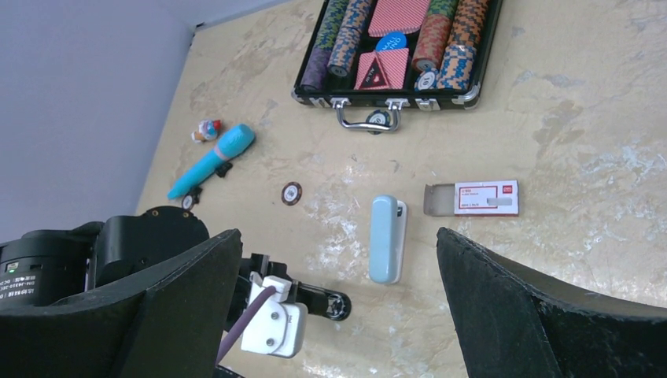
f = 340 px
If I drew a straight line from the surface at x=420, y=275 to the surface at x=573, y=355, how long would it be (inches)? Tell me briefly. The distance is about 14.4 inches.
Can you tell how far the surface at x=77, y=144 is from the camera (inches)? Tell me briefly. The depth is 28.9 inches.
Range to the surface at x=573, y=355 (inches)? Tell me briefly. The surface at x=573, y=355 sits about 2.4 inches away.
How far apart are the surface at x=500, y=26 and the surface at x=369, y=127 in real space, point to point (inches)? Tell me briefly. Roughly 8.6 inches in a straight line.
Work out which of the surface at x=620, y=69 and the surface at x=369, y=127 is closer to the camera. Tell me briefly. The surface at x=620, y=69, I think.
From the camera's point of view, which is nearer: the surface at x=500, y=26 or the surface at x=65, y=268? Tell me briefly. Looks like the surface at x=65, y=268.
Does the surface at x=420, y=275 sit beyond the 7.2 inches mark from the camera? Answer yes or no. yes
Compute the norm of the vector from the surface at x=77, y=144 to the surface at x=65, y=268. In inches, please. Tell me briefly. About 24.4 inches, straight-line.
